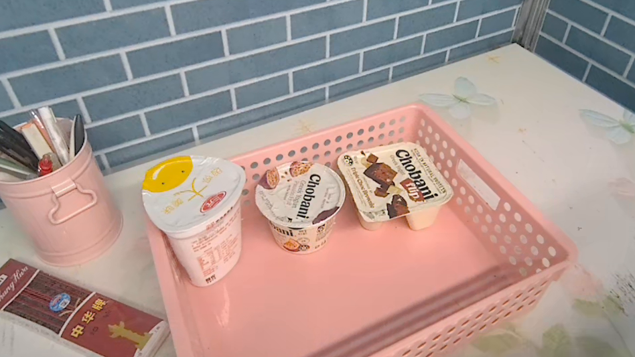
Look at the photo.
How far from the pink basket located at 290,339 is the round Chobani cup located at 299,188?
14.2 cm.
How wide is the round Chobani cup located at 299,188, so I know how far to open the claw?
8.9 cm.
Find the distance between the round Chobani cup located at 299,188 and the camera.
47.8 cm.
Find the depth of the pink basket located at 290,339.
42.0 cm.
